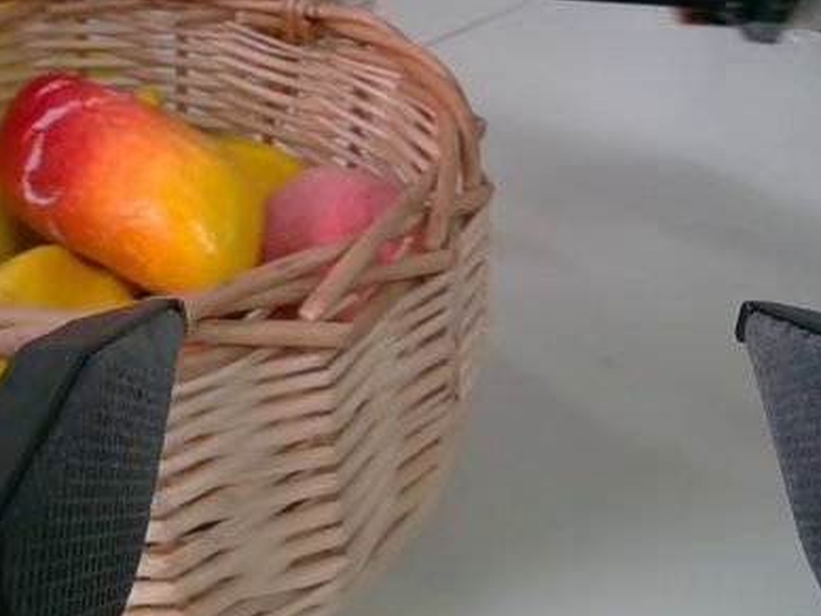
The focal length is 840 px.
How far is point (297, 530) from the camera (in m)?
0.18
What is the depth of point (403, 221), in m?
0.17
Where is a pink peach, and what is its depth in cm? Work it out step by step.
Location: (341, 214)
Opposite edges: (265, 221), (391, 184)
Size in pixels = sqrt((391 - 265)**2 + (221 - 184)**2) = 131 px
Real size ~ 3.8 cm
Distance = focal length * real size / size in pixels = 840 * 3.8 / 131 = 24.4 cm
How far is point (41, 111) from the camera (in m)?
0.24
